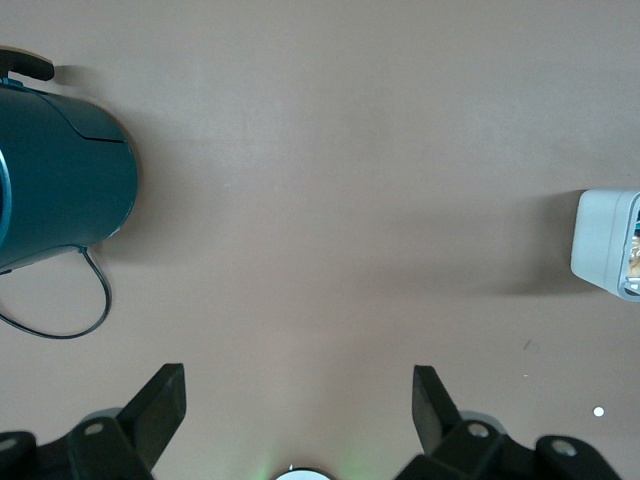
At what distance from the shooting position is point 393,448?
0.700 meters

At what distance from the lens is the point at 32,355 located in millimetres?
677

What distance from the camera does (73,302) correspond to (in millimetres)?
654

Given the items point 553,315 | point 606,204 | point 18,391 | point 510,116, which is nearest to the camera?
point 606,204

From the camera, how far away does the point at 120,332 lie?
665 millimetres

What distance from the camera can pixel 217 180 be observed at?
2.005 ft

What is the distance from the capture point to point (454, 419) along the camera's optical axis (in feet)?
0.373

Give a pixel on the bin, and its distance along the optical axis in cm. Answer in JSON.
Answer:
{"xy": [605, 255], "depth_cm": 53.6}

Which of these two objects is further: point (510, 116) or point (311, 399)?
point (311, 399)

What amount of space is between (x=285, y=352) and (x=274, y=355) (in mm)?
20

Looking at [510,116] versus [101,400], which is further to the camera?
[101,400]

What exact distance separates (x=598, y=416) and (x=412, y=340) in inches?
14.41

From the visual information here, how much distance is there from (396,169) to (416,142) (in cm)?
5.0

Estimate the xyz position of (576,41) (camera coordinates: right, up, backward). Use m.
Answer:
(0.370, 0.296, -0.561)

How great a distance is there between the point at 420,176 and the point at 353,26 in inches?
9.52

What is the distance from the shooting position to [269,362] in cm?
67.0

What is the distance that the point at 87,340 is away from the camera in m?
0.669

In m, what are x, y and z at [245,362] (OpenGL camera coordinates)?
(-0.135, -0.205, -0.671)
